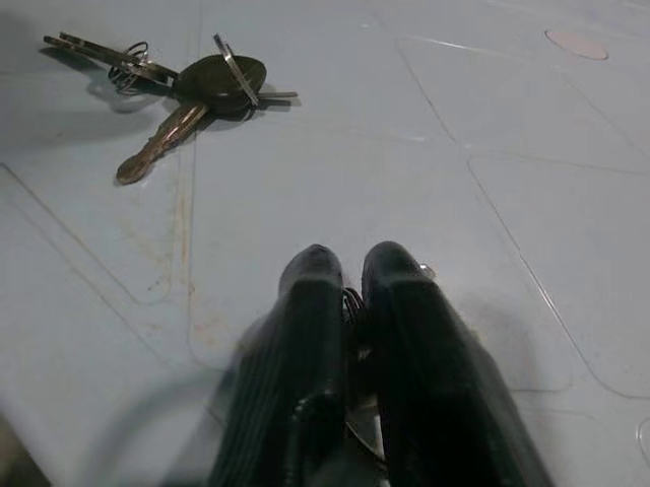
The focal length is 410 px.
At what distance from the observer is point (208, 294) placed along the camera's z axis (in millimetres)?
110

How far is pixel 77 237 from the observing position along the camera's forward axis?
0.370ft

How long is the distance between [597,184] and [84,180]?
0.701 feet

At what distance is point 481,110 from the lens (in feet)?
0.71

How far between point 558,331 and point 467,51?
203 millimetres

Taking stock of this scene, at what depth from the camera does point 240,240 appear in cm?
12.4

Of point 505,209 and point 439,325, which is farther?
point 505,209

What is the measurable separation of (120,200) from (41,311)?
0.131 feet

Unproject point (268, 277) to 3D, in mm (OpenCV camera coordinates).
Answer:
(-16, 11, 118)

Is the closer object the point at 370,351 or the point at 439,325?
the point at 439,325

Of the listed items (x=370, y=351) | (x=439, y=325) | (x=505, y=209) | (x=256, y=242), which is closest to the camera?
(x=439, y=325)

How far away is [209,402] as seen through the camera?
0.320 ft

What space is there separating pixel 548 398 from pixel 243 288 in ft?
0.29

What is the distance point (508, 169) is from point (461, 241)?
6.0 centimetres

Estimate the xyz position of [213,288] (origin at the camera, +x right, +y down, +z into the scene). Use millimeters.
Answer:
(-30, 14, 112)

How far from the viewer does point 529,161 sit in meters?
0.20

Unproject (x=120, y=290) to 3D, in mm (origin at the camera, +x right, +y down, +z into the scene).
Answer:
(-52, 13, 105)

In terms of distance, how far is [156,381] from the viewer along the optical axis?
0.10 m

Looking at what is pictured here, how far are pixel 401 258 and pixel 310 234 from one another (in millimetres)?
43

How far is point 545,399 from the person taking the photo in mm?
112

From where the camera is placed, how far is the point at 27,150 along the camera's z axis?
0.13 meters

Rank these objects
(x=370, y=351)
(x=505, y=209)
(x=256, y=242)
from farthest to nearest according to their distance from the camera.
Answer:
(x=505, y=209) → (x=256, y=242) → (x=370, y=351)

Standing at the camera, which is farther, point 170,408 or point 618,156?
point 618,156
